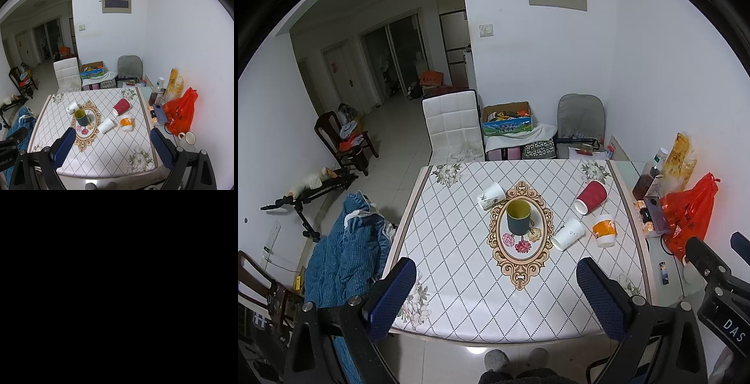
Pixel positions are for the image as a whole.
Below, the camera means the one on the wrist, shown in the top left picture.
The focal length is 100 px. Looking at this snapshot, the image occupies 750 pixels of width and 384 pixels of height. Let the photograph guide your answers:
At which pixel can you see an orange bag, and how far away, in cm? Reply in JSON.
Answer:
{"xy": [178, 113], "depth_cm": 47.7}

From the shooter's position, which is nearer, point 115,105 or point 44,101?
point 115,105

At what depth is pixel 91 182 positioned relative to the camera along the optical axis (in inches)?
29.51

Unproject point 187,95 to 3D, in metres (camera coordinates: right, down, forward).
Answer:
(0.394, -0.008, 0.436)

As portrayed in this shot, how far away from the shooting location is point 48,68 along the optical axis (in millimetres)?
2950

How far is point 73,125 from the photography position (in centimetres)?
56.8

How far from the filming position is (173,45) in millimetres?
593

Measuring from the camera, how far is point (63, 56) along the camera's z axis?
10.981ft

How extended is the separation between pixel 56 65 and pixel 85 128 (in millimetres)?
1202

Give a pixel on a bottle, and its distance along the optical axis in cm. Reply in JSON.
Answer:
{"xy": [156, 92], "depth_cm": 60.8}

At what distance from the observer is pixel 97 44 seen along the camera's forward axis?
1.23 metres

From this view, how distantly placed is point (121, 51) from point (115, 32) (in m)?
0.29

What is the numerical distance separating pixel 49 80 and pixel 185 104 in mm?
3108

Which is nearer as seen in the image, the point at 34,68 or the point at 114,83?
the point at 114,83

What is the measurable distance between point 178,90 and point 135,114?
34.7 centimetres

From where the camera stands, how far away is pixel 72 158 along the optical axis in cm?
40.8

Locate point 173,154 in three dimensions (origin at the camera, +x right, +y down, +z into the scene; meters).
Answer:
(0.051, 0.052, 0.063)

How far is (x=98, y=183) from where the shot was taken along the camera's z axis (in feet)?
2.44

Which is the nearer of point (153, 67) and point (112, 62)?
point (153, 67)
